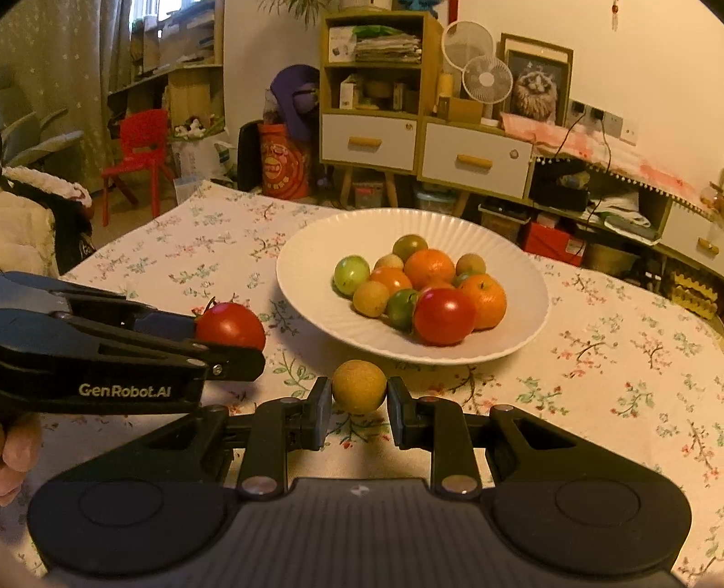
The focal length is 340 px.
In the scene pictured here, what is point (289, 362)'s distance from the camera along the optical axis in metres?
0.218

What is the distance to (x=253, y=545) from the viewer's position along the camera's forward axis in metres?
0.038

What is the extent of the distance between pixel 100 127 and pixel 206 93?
80.6 centimetres

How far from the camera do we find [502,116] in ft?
3.190

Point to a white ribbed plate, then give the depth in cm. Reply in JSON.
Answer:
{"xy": [311, 288], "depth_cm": 23.7}

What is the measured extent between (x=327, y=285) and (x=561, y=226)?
108.7 centimetres

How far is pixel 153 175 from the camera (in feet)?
4.011

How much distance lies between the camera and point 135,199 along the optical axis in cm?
145.0

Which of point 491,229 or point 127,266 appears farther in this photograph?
point 491,229

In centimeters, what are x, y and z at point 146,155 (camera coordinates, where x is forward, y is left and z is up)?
(127.0, 101.6, 66.8)

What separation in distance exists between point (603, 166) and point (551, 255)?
37.4cm

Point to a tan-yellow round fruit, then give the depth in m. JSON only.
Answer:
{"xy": [359, 386], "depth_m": 0.131}

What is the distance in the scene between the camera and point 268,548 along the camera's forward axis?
3.8 centimetres

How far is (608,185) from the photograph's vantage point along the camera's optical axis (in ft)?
2.883

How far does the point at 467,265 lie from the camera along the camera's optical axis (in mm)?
262

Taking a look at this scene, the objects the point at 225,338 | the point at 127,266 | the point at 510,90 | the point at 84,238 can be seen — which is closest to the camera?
the point at 225,338

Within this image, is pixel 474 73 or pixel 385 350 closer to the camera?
pixel 385 350

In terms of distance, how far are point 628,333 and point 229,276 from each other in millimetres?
380

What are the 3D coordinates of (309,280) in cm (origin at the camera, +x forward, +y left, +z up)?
(24.4, 3.8, 1.0)
